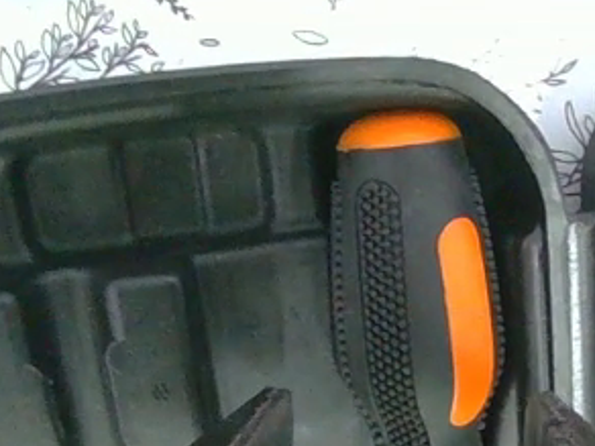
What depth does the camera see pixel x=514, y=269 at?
14.4 centimeters.
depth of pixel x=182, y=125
15.0 centimeters.
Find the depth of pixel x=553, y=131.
16.7 centimeters.
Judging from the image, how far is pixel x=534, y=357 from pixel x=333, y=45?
7.3 centimeters.
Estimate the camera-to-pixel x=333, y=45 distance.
16.2 centimeters.
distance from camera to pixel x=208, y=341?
15.2 centimeters.
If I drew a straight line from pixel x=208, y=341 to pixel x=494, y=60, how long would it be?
8.1 centimeters.
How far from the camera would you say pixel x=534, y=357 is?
14.4 centimeters.
